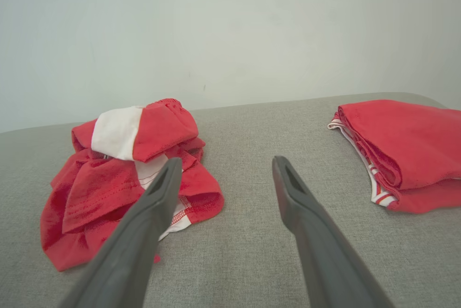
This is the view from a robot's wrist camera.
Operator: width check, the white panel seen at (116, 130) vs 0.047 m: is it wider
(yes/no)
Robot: No
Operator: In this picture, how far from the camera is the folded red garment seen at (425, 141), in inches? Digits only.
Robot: 9.2
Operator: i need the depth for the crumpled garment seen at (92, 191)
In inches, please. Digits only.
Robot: 7.1
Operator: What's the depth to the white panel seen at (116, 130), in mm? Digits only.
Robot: 200
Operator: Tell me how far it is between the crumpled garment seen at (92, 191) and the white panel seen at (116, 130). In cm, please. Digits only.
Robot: 5.6
